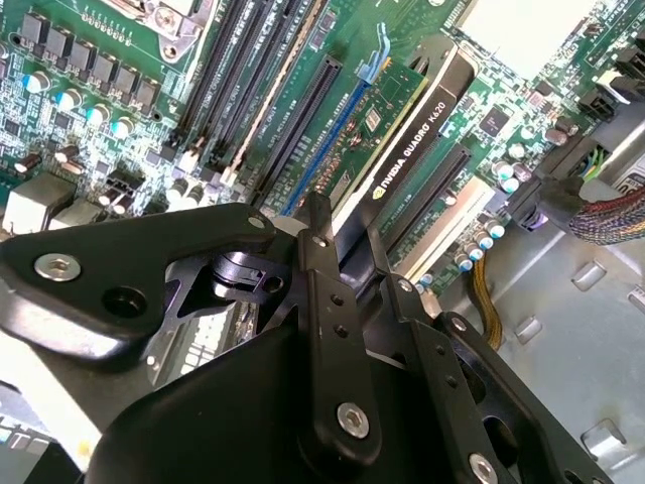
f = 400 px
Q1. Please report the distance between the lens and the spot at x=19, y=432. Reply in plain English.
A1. Close to 140 millimeters.

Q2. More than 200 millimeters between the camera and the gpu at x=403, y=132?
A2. No.

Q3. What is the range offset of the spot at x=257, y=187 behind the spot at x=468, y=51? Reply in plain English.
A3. 32 millimeters, approximately.

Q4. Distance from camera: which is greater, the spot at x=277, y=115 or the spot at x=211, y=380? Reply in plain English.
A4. That would be the spot at x=277, y=115.

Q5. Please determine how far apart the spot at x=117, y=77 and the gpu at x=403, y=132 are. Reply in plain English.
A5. Close to 143 millimeters.

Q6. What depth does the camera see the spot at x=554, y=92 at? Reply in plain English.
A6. It's 197 millimeters away.

